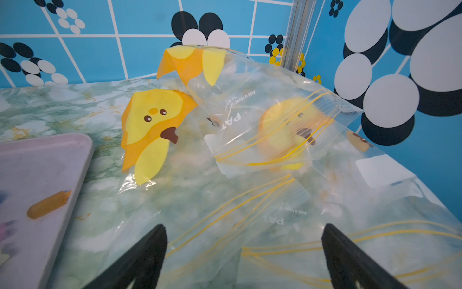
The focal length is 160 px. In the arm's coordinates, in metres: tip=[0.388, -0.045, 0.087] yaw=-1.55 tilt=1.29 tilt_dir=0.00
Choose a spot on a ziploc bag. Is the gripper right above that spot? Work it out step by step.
Ziploc bag: pixel (393, 218)
Going straight down, the gripper lands at: (234, 265)
Gap right in the image: about 0.185 m
Gap up in the image: about 0.046 m
Image right, in the arm's axes = (cos(yaw), sin(yaw)) = (cos(-1.55), sin(-1.55)) = (0.021, -1.000)
Image up, in the arm's axes = (-sin(yaw), cos(yaw)) = (1.000, 0.021)
Move = gap right * image right + gap up * image up = 0.185 * (0.021, -1.000) + 0.046 * (1.000, 0.021) = (0.050, -0.184) m
Goal = tip + move = (0.388, -0.045) + (0.050, -0.184) = (0.438, -0.229) m
Distance to move = sqrt(0.050^2 + (-0.184)^2) = 0.191 m
Lined up (within 0.02 m)? 0.191 >= 0.02, so no
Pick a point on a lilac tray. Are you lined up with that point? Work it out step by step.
Lilac tray: pixel (61, 160)
Going straight down, the gripper lands at: (234, 265)
Gap right in the image: about -0.212 m
Gap up in the image: about 0.090 m
Image right, in the arm's axes = (cos(yaw), sin(yaw)) = (cos(-1.55), sin(-1.55)) = (0.021, -1.000)
Image up, in the arm's axes = (-sin(yaw), cos(yaw)) = (1.000, 0.021)
Move = gap right * image right + gap up * image up = -0.212 * (0.021, -1.000) + 0.090 * (1.000, 0.021) = (0.086, 0.214) m
Goal = tip + move = (0.388, -0.045) + (0.086, 0.214) = (0.474, 0.169) m
Distance to move = sqrt(0.086^2 + 0.214^2) = 0.231 m
Lined up (within 0.02 m)? 0.231 >= 0.02, so no
